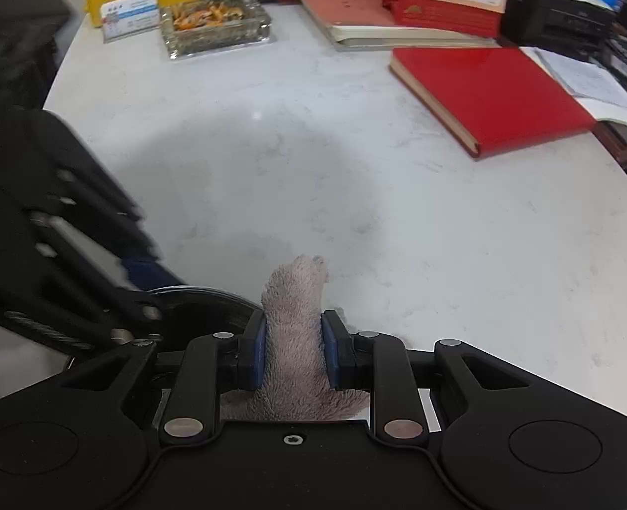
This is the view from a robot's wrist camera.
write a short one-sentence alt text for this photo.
a black robot gripper works over a pale table with books and other clutter along the far edge.

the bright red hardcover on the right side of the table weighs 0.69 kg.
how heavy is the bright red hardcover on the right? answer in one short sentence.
the bright red hardcover weighs 0.69 kg.

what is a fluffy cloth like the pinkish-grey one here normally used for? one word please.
wiping

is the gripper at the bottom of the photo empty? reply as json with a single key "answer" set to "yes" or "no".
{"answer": "no"}

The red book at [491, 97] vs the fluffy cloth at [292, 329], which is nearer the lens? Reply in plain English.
Of the red book at [491, 97] and the fluffy cloth at [292, 329], the lower depth value goes to the fluffy cloth.

